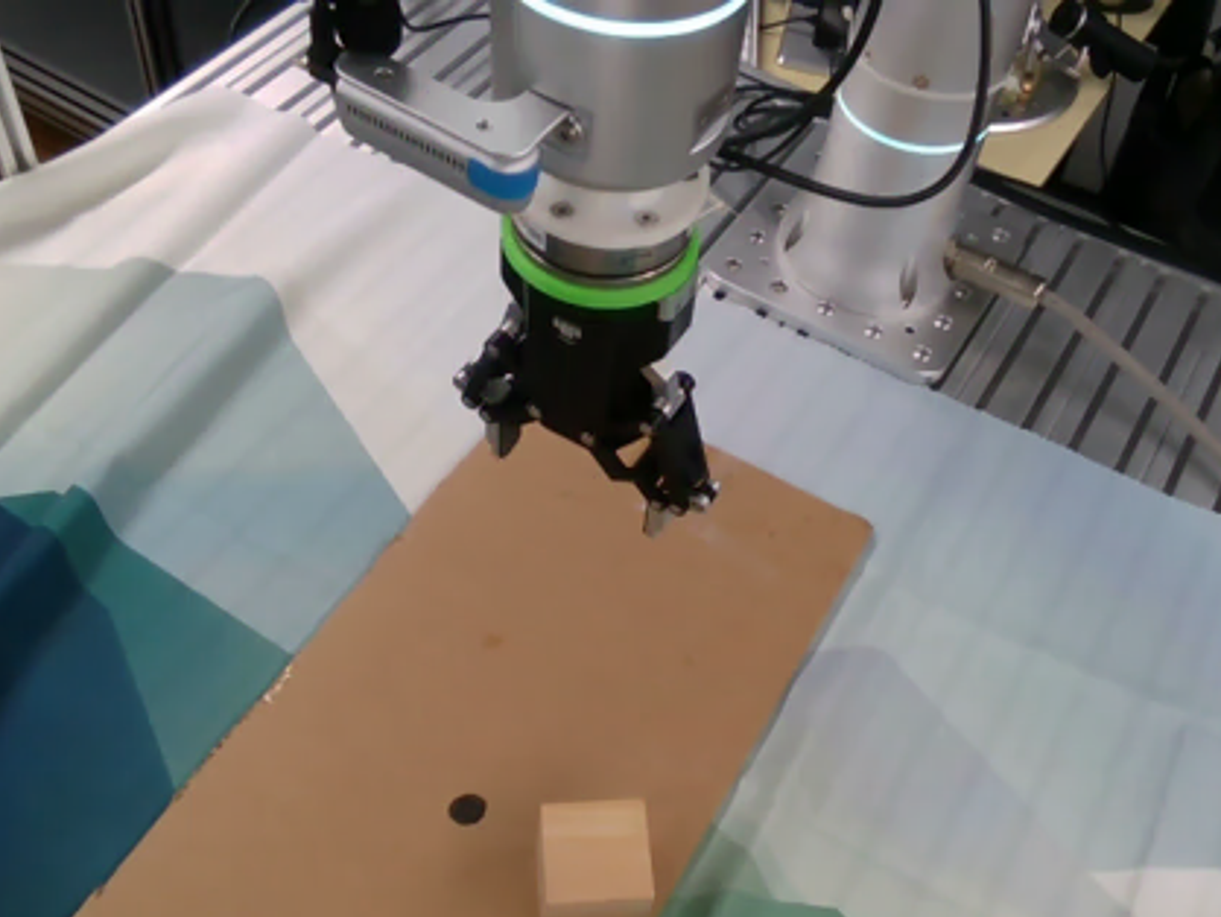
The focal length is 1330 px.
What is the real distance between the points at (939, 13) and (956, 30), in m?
0.02
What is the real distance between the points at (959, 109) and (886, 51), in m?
0.07
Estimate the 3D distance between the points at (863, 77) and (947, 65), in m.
0.07
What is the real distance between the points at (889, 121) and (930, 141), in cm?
3.5
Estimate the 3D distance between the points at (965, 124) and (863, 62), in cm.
9.0
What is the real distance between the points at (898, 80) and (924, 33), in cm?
4.2
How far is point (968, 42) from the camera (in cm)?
94.6
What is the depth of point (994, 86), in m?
0.99
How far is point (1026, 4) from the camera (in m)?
0.94
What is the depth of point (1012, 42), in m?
0.97
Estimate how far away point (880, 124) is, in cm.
101.4
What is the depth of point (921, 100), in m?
0.98
